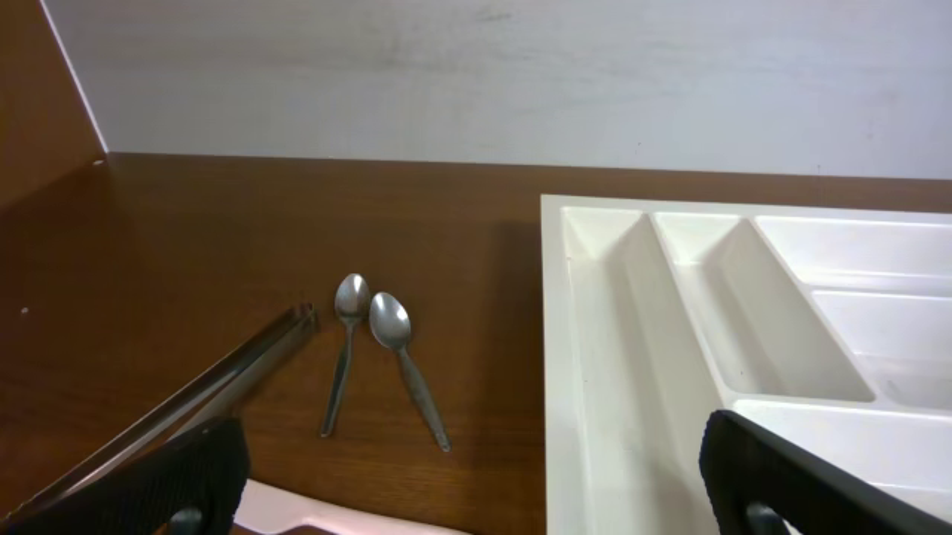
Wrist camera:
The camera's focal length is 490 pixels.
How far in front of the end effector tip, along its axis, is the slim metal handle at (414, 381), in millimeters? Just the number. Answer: 185
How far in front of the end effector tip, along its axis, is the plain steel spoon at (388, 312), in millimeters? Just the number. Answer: 227
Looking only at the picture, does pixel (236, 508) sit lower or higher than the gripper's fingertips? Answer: lower
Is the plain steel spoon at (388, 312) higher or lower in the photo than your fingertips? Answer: higher
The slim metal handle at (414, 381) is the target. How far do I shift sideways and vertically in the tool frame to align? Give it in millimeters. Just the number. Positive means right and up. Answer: -42, -137
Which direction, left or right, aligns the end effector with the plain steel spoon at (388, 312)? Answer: left
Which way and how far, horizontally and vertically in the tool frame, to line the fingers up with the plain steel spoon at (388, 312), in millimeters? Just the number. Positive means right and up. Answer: -64, -109
